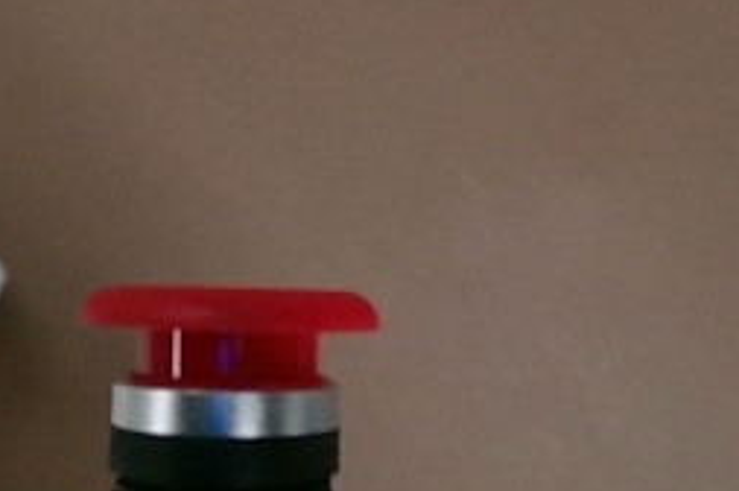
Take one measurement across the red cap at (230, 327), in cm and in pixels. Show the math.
Real size ≈ 1.3 cm
Endpoints: (230, 287), (230, 387)
Size in the image = 387 - 287 = 100 px
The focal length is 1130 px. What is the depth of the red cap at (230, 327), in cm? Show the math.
Distance from the camera = focal length * real size / size in the image = 1130 * 1.3 / 100 = 14.7 cm
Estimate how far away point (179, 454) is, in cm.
13.4
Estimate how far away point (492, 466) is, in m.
0.44
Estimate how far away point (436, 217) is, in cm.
44.8
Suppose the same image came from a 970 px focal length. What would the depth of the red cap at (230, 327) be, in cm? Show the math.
Distance from the camera = focal length * real size / size in the image = 970 * 1.3 / 100 = 12.6 cm
